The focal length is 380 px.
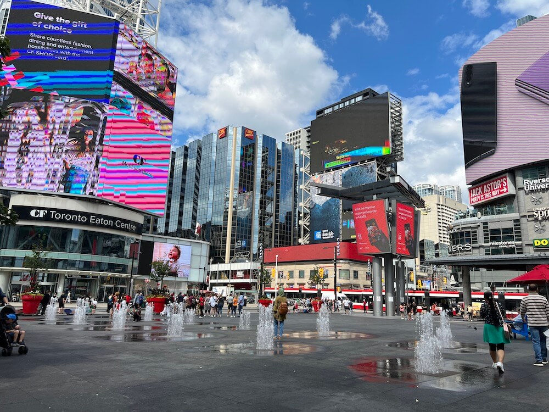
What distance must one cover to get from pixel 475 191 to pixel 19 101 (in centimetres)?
7581

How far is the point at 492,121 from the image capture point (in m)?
65.3

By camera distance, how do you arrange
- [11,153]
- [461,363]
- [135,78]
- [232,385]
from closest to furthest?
[232,385]
[461,363]
[11,153]
[135,78]

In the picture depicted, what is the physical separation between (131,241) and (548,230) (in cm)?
6688

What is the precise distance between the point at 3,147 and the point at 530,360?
60528 millimetres

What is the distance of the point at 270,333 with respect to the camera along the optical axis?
13680 millimetres

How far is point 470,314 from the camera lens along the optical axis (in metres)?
33.4

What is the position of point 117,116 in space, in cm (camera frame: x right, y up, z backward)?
(-2417, 1371, -5809)

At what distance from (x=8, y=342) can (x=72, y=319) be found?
14357 mm

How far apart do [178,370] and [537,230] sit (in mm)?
69681

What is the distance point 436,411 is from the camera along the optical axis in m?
5.12

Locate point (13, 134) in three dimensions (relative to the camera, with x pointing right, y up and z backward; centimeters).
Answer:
(-3534, 970, -5119)

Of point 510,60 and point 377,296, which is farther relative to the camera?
point 510,60

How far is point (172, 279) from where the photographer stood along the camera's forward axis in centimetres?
7050

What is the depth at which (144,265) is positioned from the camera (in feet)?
219

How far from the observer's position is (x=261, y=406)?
17.0 ft

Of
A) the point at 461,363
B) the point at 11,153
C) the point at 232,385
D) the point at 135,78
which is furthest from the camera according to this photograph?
the point at 135,78

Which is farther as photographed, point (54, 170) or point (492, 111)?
point (492, 111)

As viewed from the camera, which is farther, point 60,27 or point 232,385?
point 60,27

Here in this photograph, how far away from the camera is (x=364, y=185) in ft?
132

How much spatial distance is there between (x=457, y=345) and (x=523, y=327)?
9.36 feet

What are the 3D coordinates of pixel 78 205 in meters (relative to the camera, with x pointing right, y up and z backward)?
(-28.50, 0.12, -54.91)

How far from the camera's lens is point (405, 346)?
12.3 meters
